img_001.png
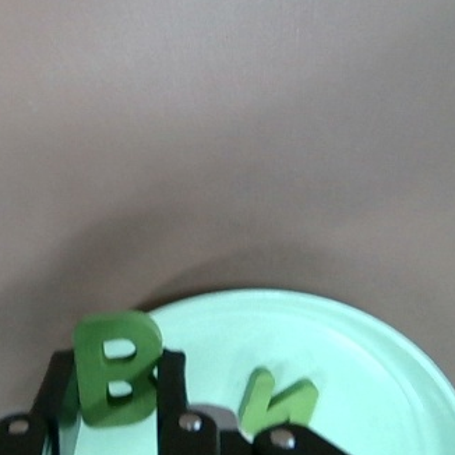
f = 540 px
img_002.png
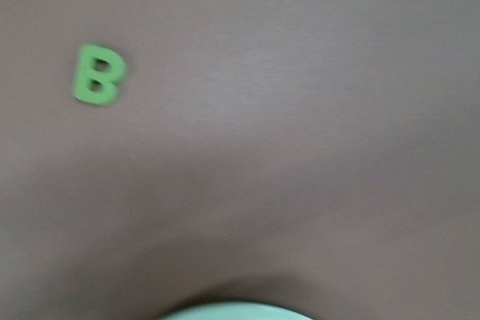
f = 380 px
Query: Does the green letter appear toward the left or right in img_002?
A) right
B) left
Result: B
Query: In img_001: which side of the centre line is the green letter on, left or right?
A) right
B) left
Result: B
